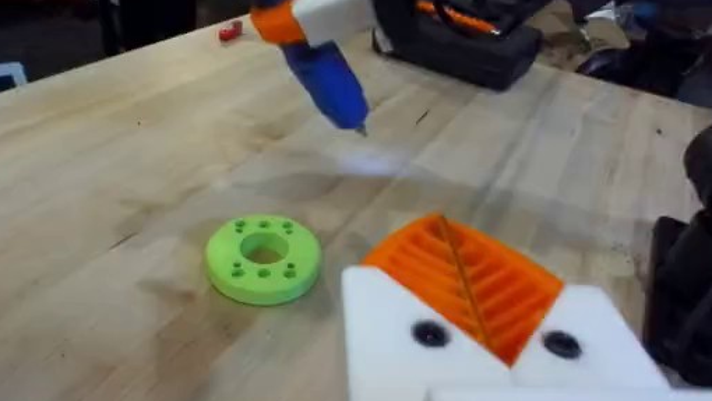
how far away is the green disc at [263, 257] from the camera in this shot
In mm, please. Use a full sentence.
The z-distance from the camera to the green disc at [263, 257] is 409 mm.

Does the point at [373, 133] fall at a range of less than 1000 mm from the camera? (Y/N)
Y

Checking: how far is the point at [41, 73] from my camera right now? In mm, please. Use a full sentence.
The z-distance from the camera to the point at [41, 73] is 2516 mm.

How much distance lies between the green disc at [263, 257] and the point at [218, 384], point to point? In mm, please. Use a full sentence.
Taking depth into account, the green disc at [263, 257] and the point at [218, 384] are 118 mm apart.

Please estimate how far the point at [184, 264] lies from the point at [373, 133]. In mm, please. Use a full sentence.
In the real scene, the point at [184, 264] and the point at [373, 133] are separated by 305 mm, point to point.

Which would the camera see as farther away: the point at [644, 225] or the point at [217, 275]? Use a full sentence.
Between the point at [217, 275] and the point at [644, 225], the one that lies farther from the camera is the point at [644, 225].

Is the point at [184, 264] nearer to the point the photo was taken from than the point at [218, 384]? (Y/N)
N

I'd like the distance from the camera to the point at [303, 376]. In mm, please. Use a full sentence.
By my estimate, the point at [303, 376] is 330 mm from the camera.

